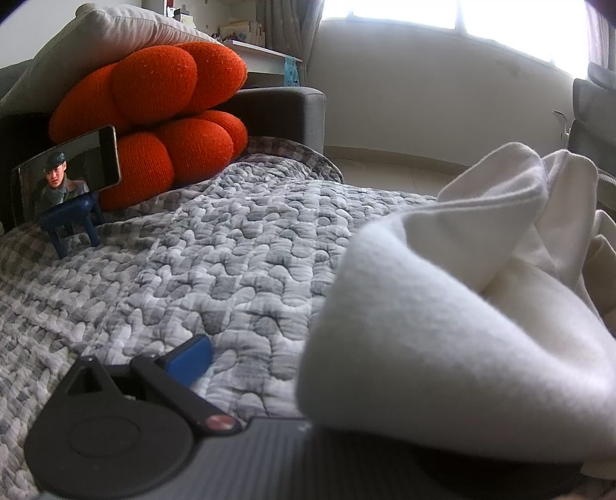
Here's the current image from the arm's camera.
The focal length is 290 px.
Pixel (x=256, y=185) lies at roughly 37.7 centimetres from the camera.
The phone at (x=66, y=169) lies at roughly 23.2 centimetres from the camera.
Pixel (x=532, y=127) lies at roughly 139.0 centimetres from the camera.
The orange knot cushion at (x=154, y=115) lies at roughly 32.4 centimetres from the camera.
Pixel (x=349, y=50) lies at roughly 150.4 centimetres from the camera.
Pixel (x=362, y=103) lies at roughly 170.8 centimetres from the camera.
